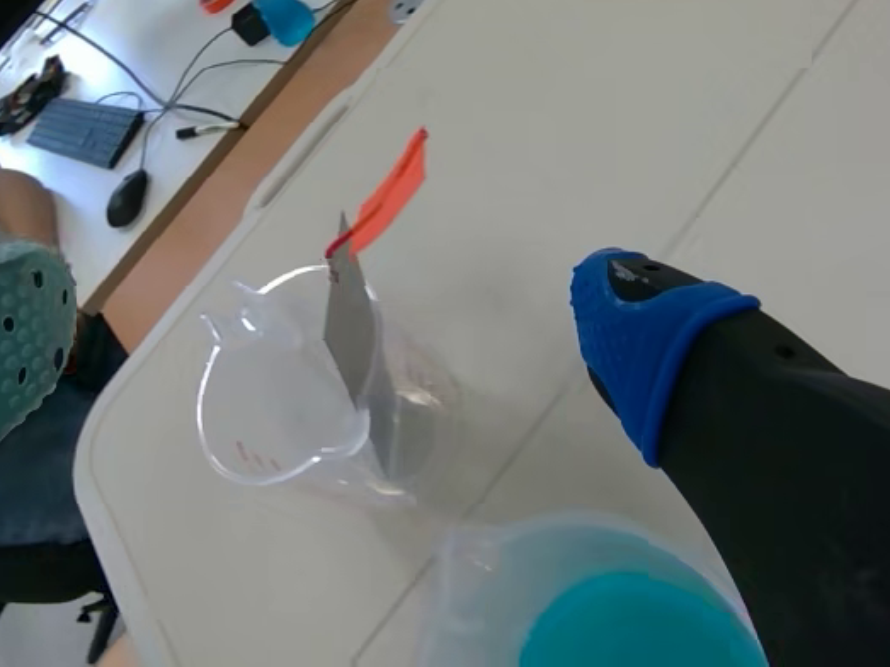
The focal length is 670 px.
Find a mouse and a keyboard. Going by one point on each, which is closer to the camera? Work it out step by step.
Mouse: pixel (128, 198), depth ≈ 100.9 cm
Keyboard: pixel (87, 131), depth ≈ 123.4 cm
Comparison: 100.9 < 123.4
Closer to the camera: mouse
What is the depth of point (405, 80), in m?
0.46
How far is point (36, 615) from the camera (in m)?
1.62
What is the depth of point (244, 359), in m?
0.30
